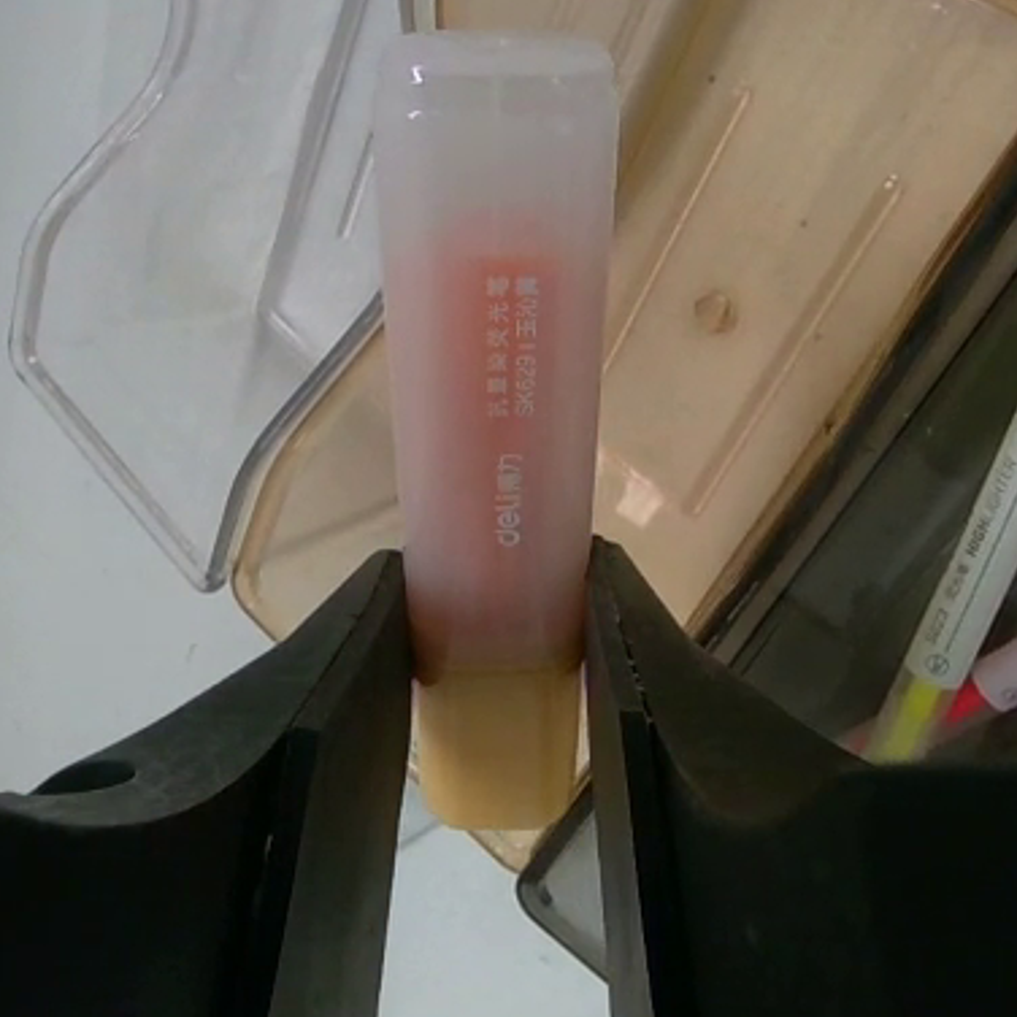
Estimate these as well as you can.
teleop here, will the pale-red marker fit between the pads at 0.9 cm open? Yes or no?

No.

Depth to the organizer, please. Use centimetres.

18.0

Estimate the true distance between the pale-red marker at pixel [493, 263] and the organizer at pixel [864, 128]. Use centimetres.

9.9

